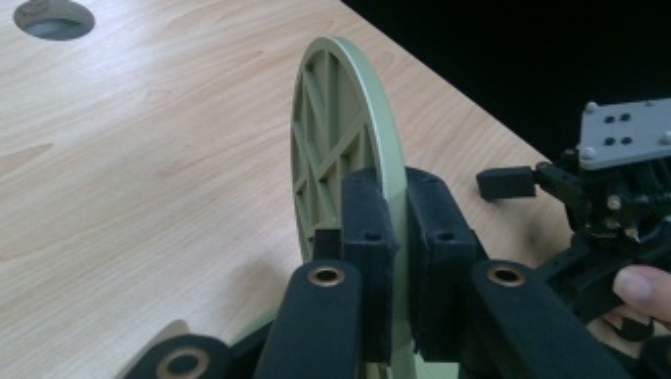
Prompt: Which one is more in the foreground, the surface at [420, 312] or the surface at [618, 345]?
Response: the surface at [420, 312]

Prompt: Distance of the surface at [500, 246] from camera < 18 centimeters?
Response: nope

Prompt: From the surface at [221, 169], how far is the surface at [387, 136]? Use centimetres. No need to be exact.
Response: 20 centimeters

